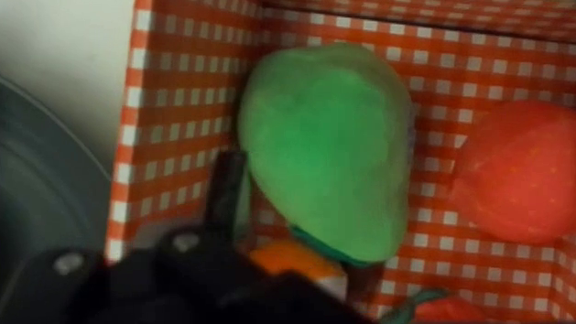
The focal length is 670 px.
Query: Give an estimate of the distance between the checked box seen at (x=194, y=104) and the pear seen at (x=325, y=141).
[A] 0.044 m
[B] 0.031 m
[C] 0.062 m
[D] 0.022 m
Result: A
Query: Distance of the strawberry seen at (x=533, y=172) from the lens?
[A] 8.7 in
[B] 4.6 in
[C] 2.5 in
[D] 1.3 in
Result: A
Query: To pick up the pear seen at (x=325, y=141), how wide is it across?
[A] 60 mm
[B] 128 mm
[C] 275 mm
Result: A
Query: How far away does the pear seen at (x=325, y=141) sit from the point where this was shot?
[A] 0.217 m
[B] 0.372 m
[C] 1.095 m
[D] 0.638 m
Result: A
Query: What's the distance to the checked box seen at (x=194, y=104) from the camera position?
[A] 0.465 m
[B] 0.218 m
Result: B
